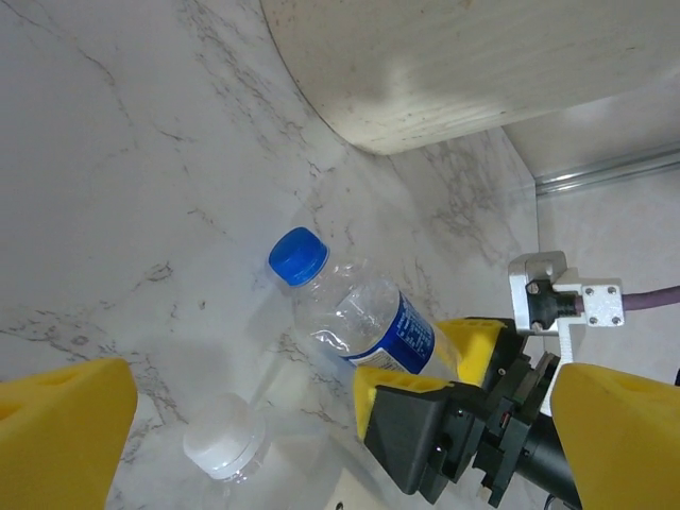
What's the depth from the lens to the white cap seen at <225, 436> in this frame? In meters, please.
Looks like 0.164 m.
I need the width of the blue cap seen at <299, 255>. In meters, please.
It's about 0.029 m across.
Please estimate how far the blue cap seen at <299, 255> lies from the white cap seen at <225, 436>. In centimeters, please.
Straight line: 9.7 cm.
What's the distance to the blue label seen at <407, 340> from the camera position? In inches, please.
9.6 in or so.
